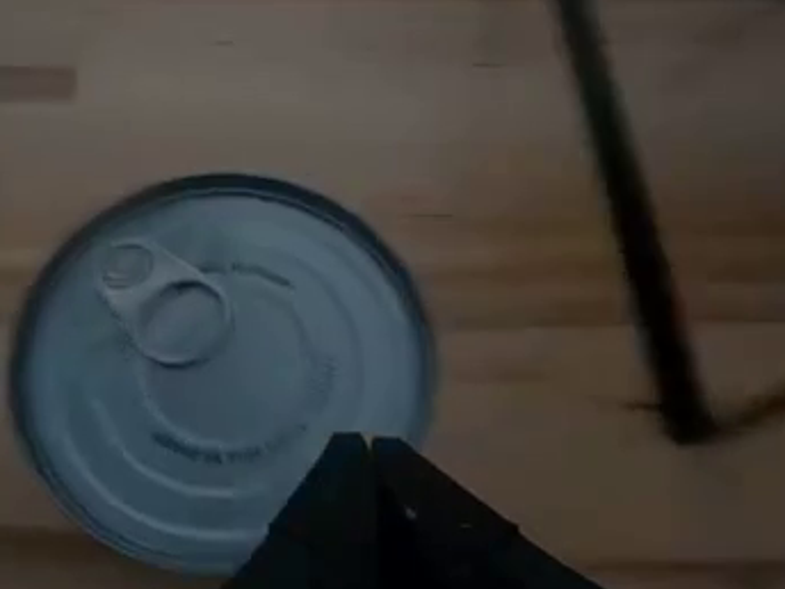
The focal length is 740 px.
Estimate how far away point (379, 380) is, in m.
0.151
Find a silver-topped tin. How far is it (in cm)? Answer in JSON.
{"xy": [222, 366], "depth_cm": 14.9}
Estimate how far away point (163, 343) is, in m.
0.148
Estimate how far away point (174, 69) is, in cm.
21.6
